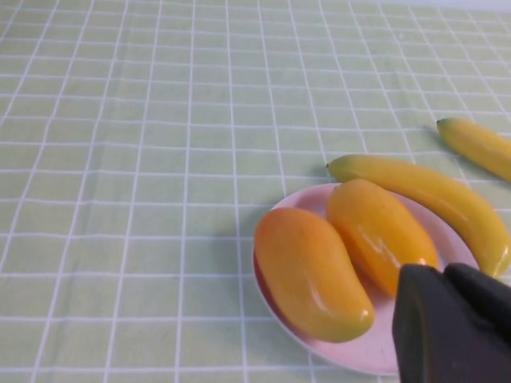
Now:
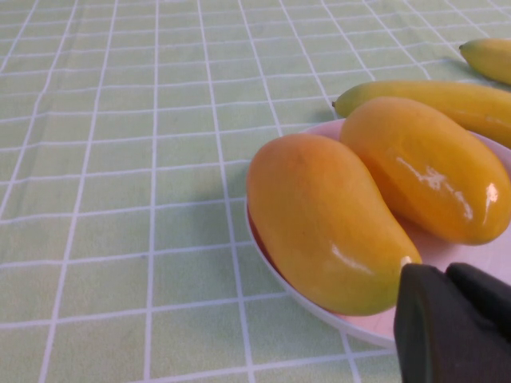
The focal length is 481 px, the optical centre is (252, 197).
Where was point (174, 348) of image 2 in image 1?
[195, 348]
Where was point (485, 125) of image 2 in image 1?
[436, 204]
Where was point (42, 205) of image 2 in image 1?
[103, 226]
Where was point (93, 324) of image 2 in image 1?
[141, 325]
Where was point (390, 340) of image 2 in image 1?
[334, 361]
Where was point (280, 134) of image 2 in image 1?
[283, 186]
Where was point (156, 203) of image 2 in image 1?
[186, 235]
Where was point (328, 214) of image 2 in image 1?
[308, 279]
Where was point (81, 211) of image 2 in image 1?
[131, 234]
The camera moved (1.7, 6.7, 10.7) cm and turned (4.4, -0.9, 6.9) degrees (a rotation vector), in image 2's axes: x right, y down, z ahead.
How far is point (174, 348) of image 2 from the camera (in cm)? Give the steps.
In image 1: (195, 348)
Lens distortion: small
Corrected for the turn = (195, 348) rotated by (-4.4, 0.9, -6.9) degrees = (222, 395)
Shift in x = 222 - 174 = 48 px
Pixels from centre = 222 - 252 = -30 px
Depth = (focal length * move right - pixels from centre * move ahead) / shift = (481 * 1.7 - (-30) * 10.7) / 48 = (817.7 - (-321)) / 48 = 1138.7 / 48 = 23.7 cm
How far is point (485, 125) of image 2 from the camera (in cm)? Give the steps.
In image 1: (436, 204)
Lens distortion: small
Corrected for the turn = (436, 204) rotated by (-4.4, 0.9, -6.9) degrees = (447, 218)
Shift in y = 218 - 125 = 93 px
Pixels from centre = 218 - 197 = 21 px
Depth = (focal length * move down - pixels from centre * move ahead) / shift = (481 * 6.7 - 21 * 10.7) / 93 = (3222.7 - 224.7) / 93 = 2998 / 93 = 32.2 cm
